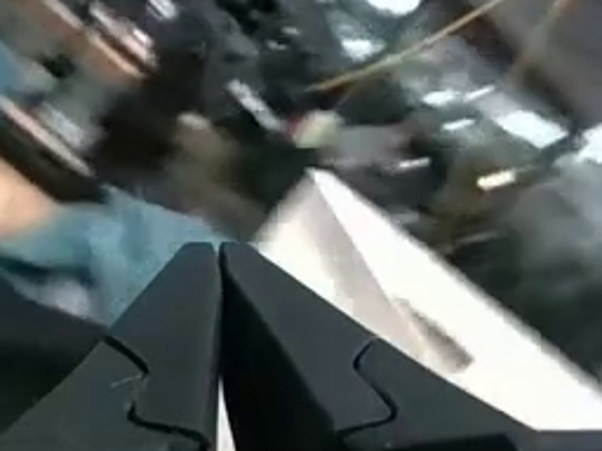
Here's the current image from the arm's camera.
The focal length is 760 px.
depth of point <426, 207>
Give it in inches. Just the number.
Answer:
166
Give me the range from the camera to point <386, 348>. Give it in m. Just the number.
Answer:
0.08
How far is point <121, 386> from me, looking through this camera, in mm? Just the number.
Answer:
65
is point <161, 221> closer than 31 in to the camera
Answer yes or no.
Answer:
yes
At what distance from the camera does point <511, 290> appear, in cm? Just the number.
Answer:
432
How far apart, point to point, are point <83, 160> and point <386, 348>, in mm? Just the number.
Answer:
728
